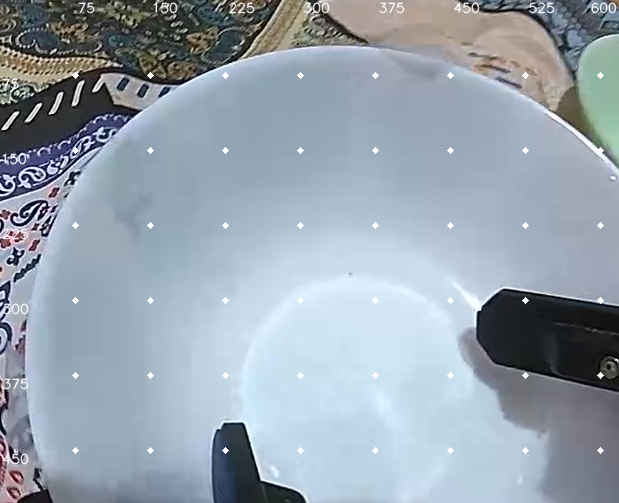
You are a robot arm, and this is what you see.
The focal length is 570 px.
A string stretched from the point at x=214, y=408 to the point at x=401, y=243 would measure 2.6 inches.
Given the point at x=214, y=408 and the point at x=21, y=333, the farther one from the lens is the point at x=21, y=333.
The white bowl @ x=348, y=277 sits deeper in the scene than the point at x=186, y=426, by 1.4 inches.
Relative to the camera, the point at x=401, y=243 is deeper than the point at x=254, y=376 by 0.9 inches.
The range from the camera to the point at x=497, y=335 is 5.4 inches.
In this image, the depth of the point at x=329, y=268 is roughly 5.9 inches.
